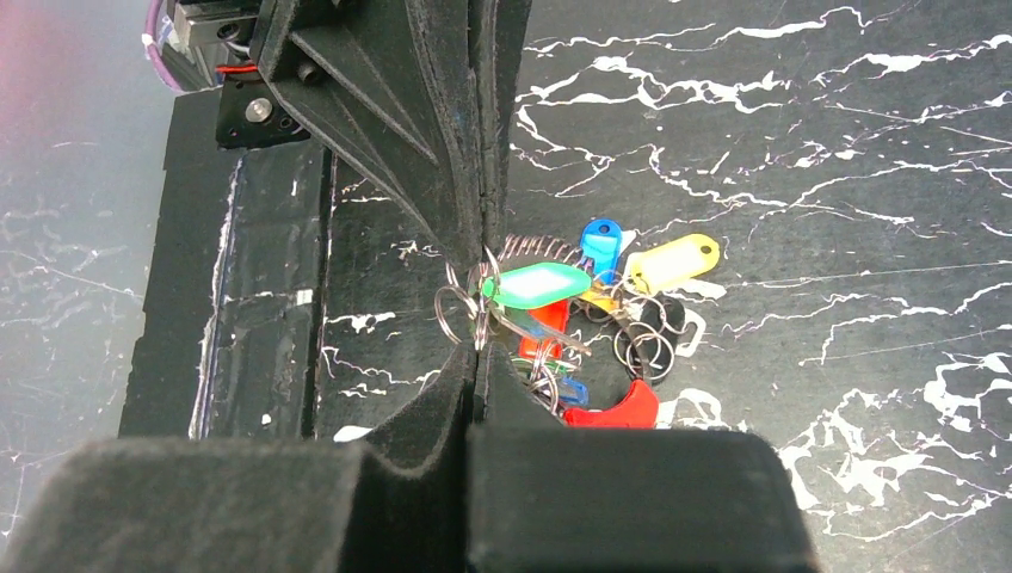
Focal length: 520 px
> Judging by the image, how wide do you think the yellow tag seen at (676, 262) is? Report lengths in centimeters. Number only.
2.2
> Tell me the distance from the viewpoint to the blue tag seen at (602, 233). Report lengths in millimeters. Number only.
289
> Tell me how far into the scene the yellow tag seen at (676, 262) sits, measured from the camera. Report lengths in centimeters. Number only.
27.6
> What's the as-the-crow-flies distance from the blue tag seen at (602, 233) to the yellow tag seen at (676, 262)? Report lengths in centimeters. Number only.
4.3
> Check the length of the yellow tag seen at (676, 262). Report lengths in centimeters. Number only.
5.1
